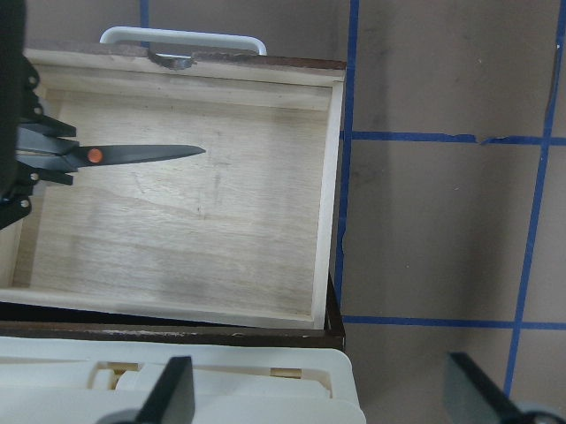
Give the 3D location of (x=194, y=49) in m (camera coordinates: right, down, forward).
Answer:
(-0.111, -0.190, 0.482)

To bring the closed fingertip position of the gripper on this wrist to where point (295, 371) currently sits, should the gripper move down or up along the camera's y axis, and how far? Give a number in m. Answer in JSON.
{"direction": "down", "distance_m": 0.058}

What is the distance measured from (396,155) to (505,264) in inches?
7.93

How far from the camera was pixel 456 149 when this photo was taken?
49.7 centimetres

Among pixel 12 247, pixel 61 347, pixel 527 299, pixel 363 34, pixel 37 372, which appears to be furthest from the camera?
pixel 527 299

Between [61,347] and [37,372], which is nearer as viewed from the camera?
[37,372]

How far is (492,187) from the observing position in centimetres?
50.5

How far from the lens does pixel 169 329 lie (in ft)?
1.07

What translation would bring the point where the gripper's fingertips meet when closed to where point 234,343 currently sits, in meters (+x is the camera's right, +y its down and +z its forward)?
(-0.053, 0.045, 0.161)

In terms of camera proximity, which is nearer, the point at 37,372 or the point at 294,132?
the point at 37,372

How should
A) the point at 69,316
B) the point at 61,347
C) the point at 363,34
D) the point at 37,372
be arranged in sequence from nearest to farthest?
the point at 37,372 < the point at 61,347 < the point at 69,316 < the point at 363,34

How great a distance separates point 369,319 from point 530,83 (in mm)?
350

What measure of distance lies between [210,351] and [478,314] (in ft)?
1.26

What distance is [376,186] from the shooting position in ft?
1.67

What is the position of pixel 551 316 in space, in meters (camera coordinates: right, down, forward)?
(0.346, 0.141, 0.534)

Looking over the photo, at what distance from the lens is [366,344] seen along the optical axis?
0.55 metres

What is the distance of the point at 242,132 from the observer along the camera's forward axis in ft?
1.40

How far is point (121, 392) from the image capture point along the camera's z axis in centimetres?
27.1

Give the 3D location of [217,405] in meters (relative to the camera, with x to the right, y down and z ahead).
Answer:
(-0.045, 0.124, 0.258)

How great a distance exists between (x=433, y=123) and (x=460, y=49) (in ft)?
0.29

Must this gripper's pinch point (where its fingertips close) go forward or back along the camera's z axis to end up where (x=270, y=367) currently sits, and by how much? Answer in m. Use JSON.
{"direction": "forward", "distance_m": 0.136}

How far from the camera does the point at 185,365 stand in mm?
135

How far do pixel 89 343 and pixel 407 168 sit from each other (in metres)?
0.39

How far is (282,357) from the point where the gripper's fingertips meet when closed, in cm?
15.7

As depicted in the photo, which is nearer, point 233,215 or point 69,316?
point 69,316

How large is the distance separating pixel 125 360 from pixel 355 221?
31.5 cm

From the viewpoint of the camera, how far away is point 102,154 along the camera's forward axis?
29.8 centimetres
